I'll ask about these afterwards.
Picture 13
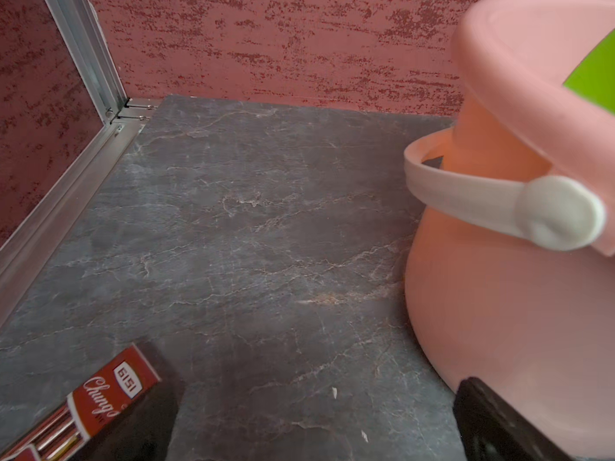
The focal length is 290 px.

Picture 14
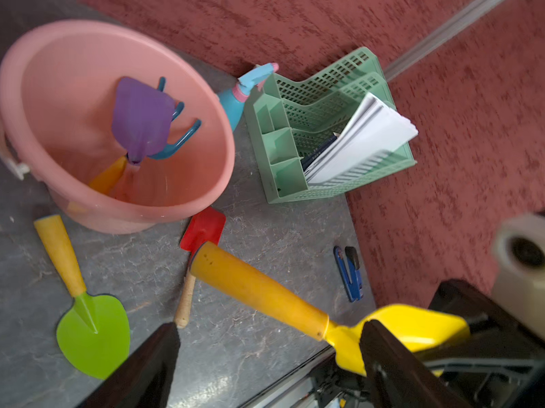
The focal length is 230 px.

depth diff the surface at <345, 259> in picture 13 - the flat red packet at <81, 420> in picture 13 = 98mm
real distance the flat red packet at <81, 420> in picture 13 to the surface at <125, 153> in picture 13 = 269mm
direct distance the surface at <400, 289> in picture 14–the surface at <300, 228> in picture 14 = 408mm
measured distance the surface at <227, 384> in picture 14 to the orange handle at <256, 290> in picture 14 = 341mm
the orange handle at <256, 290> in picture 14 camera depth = 156mm
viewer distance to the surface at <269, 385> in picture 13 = 197mm
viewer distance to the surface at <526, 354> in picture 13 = 120mm
